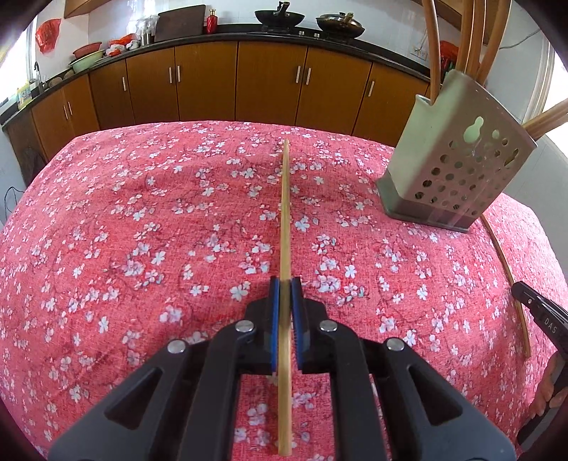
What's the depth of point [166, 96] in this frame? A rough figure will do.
~106cm.
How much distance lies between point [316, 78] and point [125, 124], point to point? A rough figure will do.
~138cm.
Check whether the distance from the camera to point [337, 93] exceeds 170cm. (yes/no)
No.
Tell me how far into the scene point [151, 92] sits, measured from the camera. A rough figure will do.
~101cm.
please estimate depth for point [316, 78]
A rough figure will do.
~102cm.
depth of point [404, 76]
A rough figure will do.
~93cm.
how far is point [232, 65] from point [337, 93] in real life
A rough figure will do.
~64cm.
